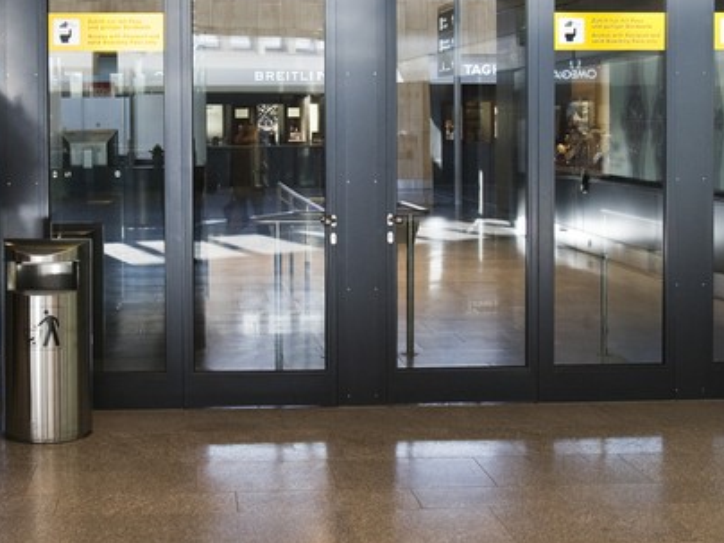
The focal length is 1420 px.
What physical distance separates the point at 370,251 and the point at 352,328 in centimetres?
48

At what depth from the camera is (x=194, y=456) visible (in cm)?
729

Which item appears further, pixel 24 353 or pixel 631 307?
pixel 631 307

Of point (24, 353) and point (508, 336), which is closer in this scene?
point (24, 353)

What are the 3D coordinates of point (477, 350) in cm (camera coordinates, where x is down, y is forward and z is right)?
(49, 900, 71)

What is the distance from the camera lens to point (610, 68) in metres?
8.95

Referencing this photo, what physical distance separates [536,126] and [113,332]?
2879mm

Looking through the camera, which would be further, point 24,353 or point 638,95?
point 638,95

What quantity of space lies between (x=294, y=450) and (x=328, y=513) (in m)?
1.25

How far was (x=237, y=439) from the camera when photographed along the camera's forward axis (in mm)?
7703

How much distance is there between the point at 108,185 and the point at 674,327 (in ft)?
11.8

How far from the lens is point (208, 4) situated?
8.51 m

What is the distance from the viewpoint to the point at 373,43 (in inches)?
338

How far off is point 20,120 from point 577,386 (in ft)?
12.3

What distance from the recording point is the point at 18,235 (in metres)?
8.40

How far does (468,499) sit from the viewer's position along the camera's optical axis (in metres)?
6.52

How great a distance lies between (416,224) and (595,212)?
1185 mm

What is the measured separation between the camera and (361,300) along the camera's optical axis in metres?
8.69

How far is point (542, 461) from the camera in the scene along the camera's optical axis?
7.31m

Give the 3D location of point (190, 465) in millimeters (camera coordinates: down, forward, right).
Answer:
(969, 7083, -855)

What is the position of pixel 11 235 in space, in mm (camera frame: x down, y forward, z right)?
(-213, 8347, -2094)
